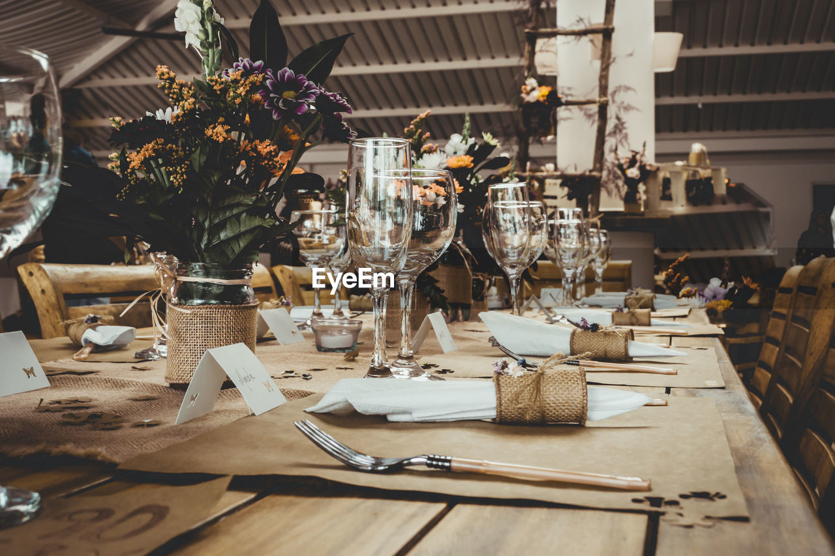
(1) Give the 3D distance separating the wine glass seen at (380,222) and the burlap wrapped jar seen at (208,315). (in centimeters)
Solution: 18.1 cm
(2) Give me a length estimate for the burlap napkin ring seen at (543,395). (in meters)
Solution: 0.061 m
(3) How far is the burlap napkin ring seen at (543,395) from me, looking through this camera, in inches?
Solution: 25.7 in
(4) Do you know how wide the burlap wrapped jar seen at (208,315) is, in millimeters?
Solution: 82 mm
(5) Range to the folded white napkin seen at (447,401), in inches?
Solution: 26.1 in
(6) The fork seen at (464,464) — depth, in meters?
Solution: 0.547 m
